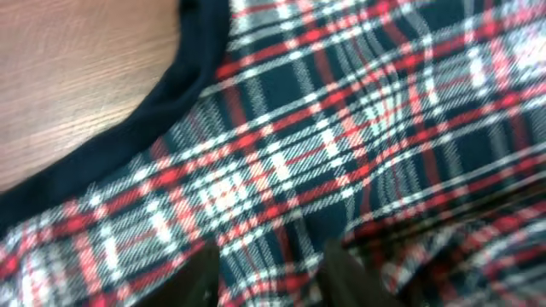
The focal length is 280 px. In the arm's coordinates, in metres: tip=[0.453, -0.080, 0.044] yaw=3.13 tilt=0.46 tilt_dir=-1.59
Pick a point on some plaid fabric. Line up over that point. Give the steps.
Plaid fabric: pixel (359, 139)
Where the gripper would land: (271, 218)
Gap right in the picture ≈ 0.047 m
Gap up in the picture ≈ 0.042 m
Picture right, in the arm's axes = (cos(yaw), sin(yaw)) = (cos(3.13), sin(3.13)) = (-1.000, 0.012)
Picture up, in the arm's axes = (-sin(yaw), cos(yaw)) = (-0.012, -1.000)
Move = gap right · picture right + gap up · picture up = 0.047 · (-1.000, 0.012) + 0.042 · (-0.012, -1.000) = (-0.048, -0.041) m
New position = tip + move = (0.453, -0.080) + (-0.048, -0.041) = (0.405, -0.121) m
Length of the move = √((-0.048)² + (-0.041)²) = 0.063 m
Lined up to begin with (within 0.02 m)? 0.063 ≥ 0.02, so no
